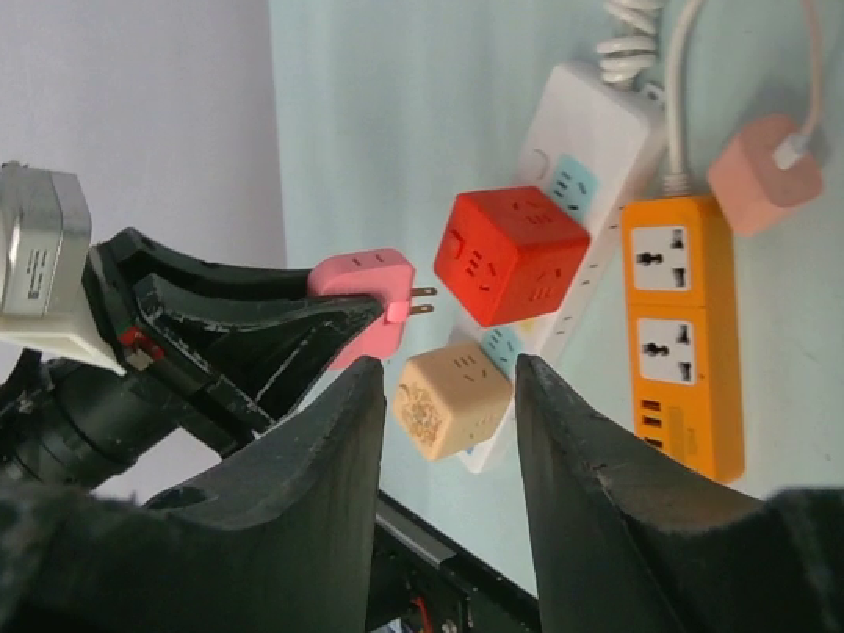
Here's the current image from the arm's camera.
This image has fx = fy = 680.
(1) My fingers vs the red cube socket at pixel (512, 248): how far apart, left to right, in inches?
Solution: 1.3 in right.
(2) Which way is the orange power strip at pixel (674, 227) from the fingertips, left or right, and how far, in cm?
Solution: 11.5 cm right.
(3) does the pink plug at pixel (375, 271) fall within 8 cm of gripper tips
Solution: Nope.
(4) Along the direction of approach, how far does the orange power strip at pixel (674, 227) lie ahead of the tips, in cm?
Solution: 16.2 cm.
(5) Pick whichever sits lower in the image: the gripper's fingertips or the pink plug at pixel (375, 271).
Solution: The gripper's fingertips.
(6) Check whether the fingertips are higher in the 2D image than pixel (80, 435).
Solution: Yep.
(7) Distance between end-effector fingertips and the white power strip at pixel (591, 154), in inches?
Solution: 10.3 in.
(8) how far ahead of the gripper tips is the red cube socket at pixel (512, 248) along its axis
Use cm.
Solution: 16.2 cm.
